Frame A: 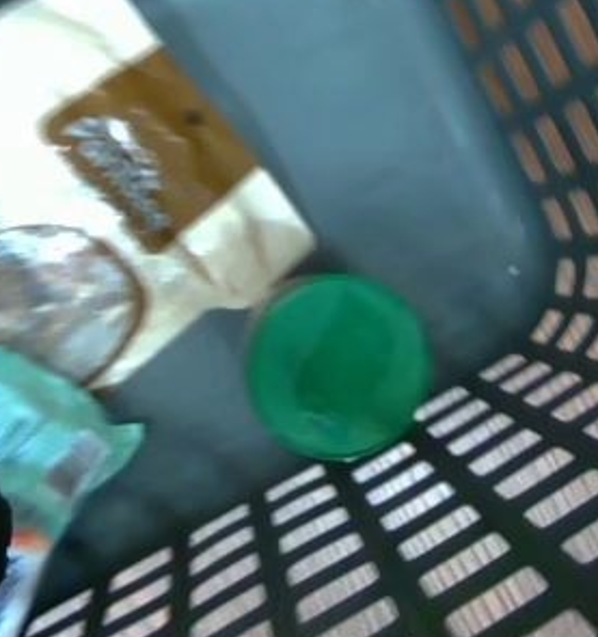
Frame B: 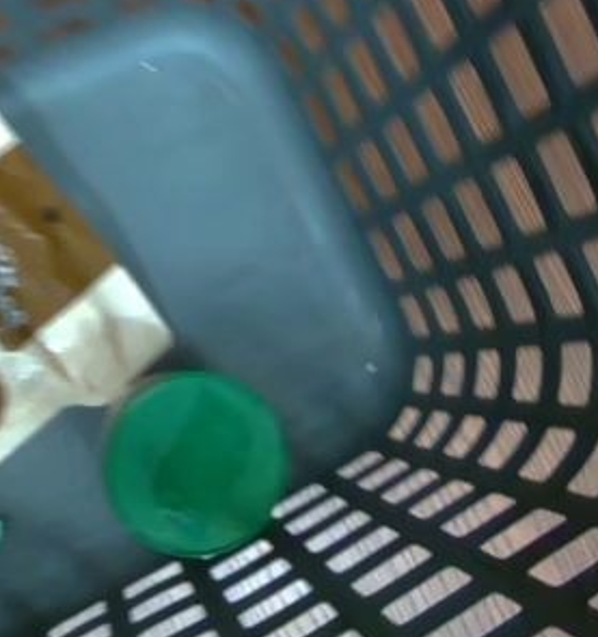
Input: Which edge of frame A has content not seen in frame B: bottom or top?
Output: bottom
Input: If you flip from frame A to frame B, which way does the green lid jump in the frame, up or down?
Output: down
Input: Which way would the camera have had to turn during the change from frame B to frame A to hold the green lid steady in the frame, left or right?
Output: right
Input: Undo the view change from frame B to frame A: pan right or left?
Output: right
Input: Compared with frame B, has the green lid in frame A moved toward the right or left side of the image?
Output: right
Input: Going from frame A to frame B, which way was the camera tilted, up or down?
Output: up
